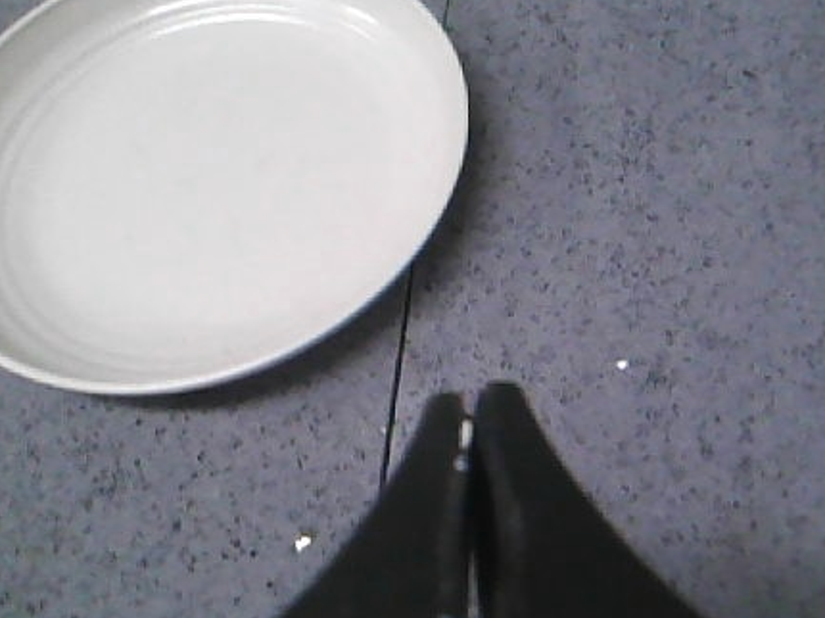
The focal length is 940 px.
<question>Still short of the plate at (202, 152) after the jaws advance 500 millimeters straight ahead?
(A) No (B) Yes</question>
<answer>A</answer>
<question>Do we move right or left to line up with the plate at (202, 152)?
(A) right (B) left</question>
<answer>B</answer>
